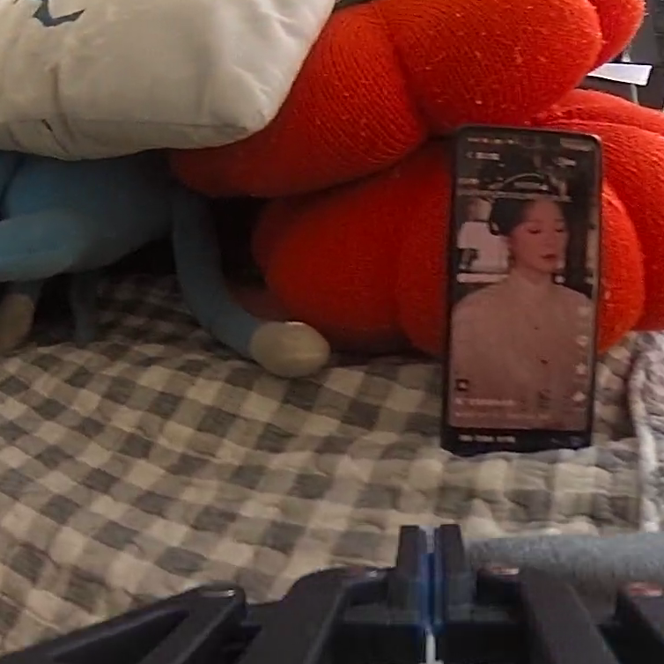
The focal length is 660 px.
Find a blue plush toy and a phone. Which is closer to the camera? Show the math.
Blue plush toy: at (19, 222), depth ≈ 33.8 cm
Phone: at (523, 222), depth ≈ 30.7 cm
Comparison: 30.7 < 33.8
Answer: phone
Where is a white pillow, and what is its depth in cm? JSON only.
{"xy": [171, 39], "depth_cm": 28.5}
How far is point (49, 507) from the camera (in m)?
0.27
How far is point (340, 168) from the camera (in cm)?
35.7
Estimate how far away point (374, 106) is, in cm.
33.0
